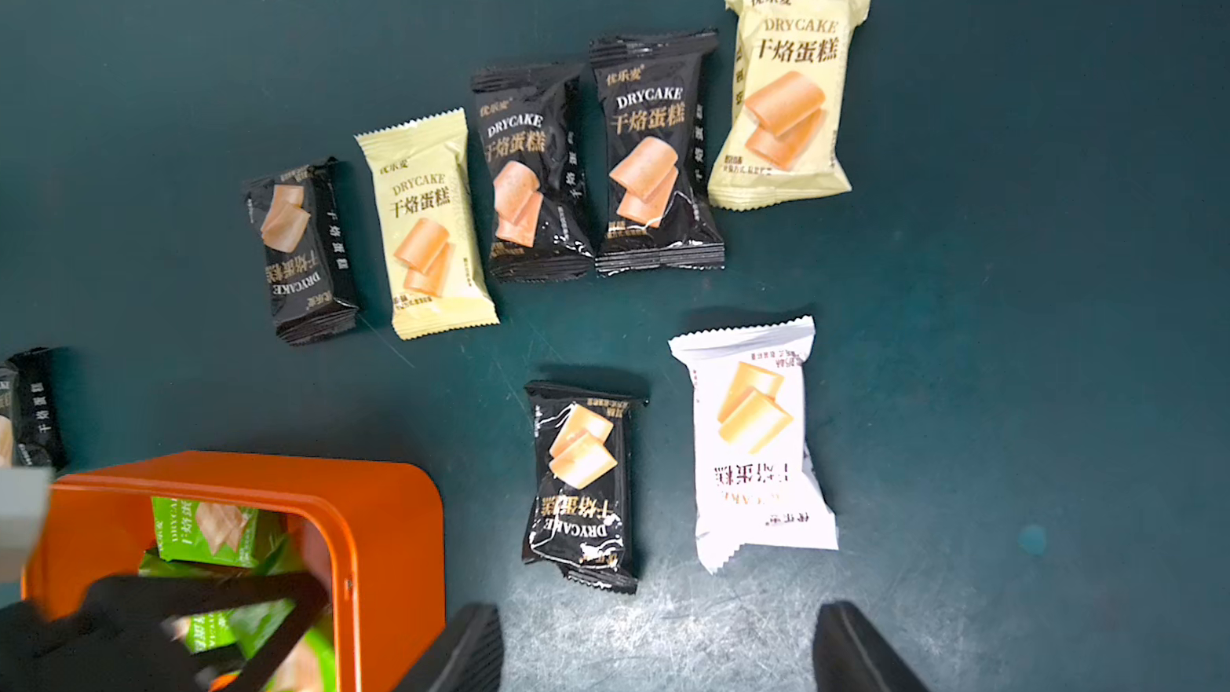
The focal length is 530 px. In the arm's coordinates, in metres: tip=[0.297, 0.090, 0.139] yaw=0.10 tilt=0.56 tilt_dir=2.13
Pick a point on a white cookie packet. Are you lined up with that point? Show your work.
White cookie packet: pixel (762, 502)
Going straight down, the gripper lands at: (715, 493)
Offset right in the image ≈ 0.018 m
Offset up in the image ≈ -0.002 m
Image right, in the arm's axes = (cos(yaw), sin(yaw)) = (cos(0.10), sin(0.10)) = (0.995, 0.100)
Image up, in the arm's axes = (-sin(yaw), cos(yaw)) = (-0.100, 0.995)
Move = offset right × image right + offset up × image up = 0.018 × (0.995, 0.100) + (-0.002) × (-0.100, 0.995) = (0.018, 0.000) m
Target = tip + move = (0.297, 0.090) + (0.018, 0.000) = (0.315, 0.090) m
Length of the move = √(0.018² + 0.000²) = 0.018 m
Lined up (within 0.02 m)? 0.018 < 0.02, so yes
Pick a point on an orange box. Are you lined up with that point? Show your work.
Orange box: pixel (370, 505)
Going straight down, the gripper lands at: (715, 493)
Offset right in the image ≈ -0.143 m
Offset up in the image ≈ -0.009 m
Image right, in the arm's axes = (cos(yaw), sin(yaw)) = (cos(0.10), sin(0.10)) = (0.995, 0.100)
Image up, in the arm's axes = (-sin(yaw), cos(yaw)) = (-0.100, 0.995)
Move = offset right × image right + offset up × image up = -0.143 × (0.995, 0.100) + (-0.009) × (-0.100, 0.995) = (-0.141, -0.023) m
Target = tip + move = (0.297, 0.090) + (-0.141, -0.023) = (0.156, 0.067) m
Length of the move = √((-0.141)² + (-0.023)²) = 0.143 m
Lined up (within 0.02 m)? 0.143 ≥ 0.02, so no
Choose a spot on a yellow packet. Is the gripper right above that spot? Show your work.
Yellow packet: pixel (417, 155)
Going straight down, the gripper lands at: (715, 493)
Offset right in the image ≈ -0.137 m
Offset up in the image ≈ 0.137 m
Image right, in the arm's axes = (cos(yaw), sin(yaw)) = (cos(0.10), sin(0.10)) = (0.995, 0.100)
Image up, in the arm's axes = (-sin(yaw), cos(yaw)) = (-0.100, 0.995)
Move = offset right × image right + offset up × image up = -0.137 × (0.995, 0.100) + 0.137 × (-0.100, 0.995) = (-0.150, 0.123) m
Target = tip + move = (0.297, 0.090) + (-0.150, 0.123) = (0.147, 0.213) m
Length of the move = √((-0.150)² + 0.123²) = 0.194 m
Lined up (within 0.02 m)? 0.194 ≥ 0.02, so no
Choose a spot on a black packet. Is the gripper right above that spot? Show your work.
Black packet: pixel (647, 70)
Going straight down, the gripper lands at: (715, 493)
Offset right in the image ≈ -0.026 m
Offset up in the image ≈ 0.158 m
Image right, in the arm's axes = (cos(yaw), sin(yaw)) = (cos(0.10), sin(0.10)) = (0.995, 0.100)
Image up, in the arm's axes = (-sin(yaw), cos(yaw)) = (-0.100, 0.995)
Move = offset right × image right + offset up × image up = -0.026 × (0.995, 0.100) + 0.158 × (-0.100, 0.995) = (-0.042, 0.155) m
Target = tip + move = (0.297, 0.090) + (-0.042, 0.155) = (0.255, 0.245) m
Length of the move = √((-0.042)² + 0.155²) = 0.161 m
Lined up (within 0.02 m)? 0.161 ≥ 0.02, so no
